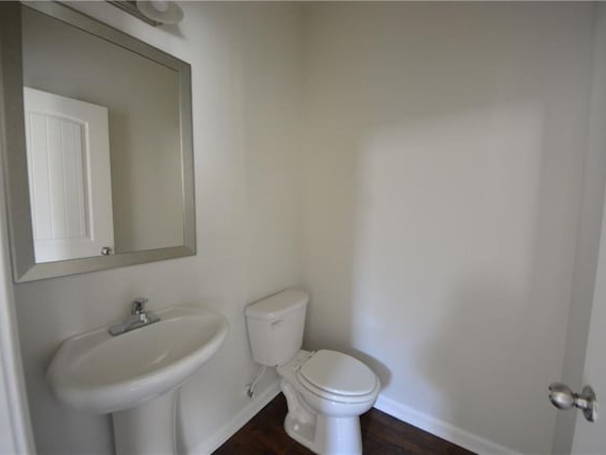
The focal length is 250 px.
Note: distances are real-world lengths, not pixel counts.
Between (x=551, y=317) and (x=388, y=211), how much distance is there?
830 mm

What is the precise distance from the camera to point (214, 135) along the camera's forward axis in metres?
1.20

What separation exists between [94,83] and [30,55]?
15 cm

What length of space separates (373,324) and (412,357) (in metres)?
0.27

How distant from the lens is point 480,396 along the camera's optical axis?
1.20 meters

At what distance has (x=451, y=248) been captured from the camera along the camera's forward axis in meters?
1.22

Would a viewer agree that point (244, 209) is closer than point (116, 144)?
No

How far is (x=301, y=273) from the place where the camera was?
1.75 metres

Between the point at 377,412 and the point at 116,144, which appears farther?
the point at 377,412

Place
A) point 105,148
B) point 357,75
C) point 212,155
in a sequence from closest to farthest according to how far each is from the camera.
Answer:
point 105,148
point 212,155
point 357,75

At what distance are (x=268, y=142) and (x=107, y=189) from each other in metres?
0.80

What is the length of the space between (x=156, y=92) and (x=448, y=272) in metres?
1.52

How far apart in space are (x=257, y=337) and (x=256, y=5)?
1723 mm

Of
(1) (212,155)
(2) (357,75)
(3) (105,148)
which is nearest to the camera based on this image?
(3) (105,148)

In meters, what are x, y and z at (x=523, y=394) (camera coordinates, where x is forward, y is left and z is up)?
(1.09, -1.01, -0.76)

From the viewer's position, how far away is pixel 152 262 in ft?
3.43

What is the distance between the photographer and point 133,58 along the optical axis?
973 mm

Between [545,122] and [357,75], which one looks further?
[357,75]

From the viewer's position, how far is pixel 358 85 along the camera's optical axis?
1.44 metres

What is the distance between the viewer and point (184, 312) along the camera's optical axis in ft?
3.46

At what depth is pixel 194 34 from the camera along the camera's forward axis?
112 centimetres

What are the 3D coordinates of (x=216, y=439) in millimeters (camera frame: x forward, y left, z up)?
(1313, 428, -1068)

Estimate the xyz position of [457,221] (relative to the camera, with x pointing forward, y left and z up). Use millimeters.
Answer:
(1193, -757, 31)
